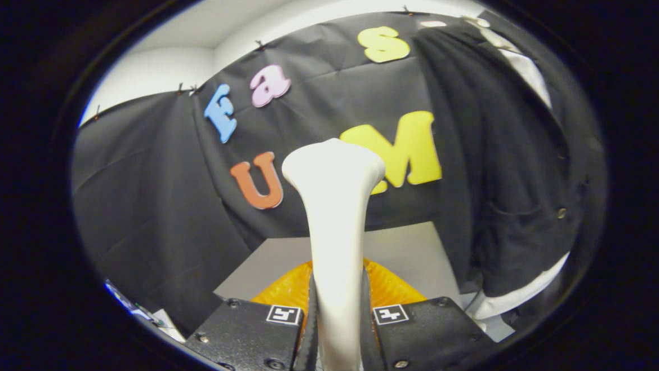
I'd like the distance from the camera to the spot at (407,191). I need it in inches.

The camera sees the spot at (407,191) at a depth of 26.2 in.

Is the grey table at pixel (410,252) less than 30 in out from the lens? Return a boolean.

True

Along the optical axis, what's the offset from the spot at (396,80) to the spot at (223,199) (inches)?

The depth offset of the spot at (223,199) relative to the spot at (396,80) is 12.6 in.

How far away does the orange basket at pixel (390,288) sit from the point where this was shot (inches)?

The depth of the orange basket at pixel (390,288) is 3.4 in.

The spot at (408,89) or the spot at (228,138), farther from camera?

Between the spot at (408,89) and the spot at (228,138), the one lying at greater depth is the spot at (228,138).

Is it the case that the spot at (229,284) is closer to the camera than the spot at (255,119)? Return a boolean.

True

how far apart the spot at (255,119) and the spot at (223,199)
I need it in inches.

The spot at (255,119) and the spot at (223,199) are 20.2 in apart.

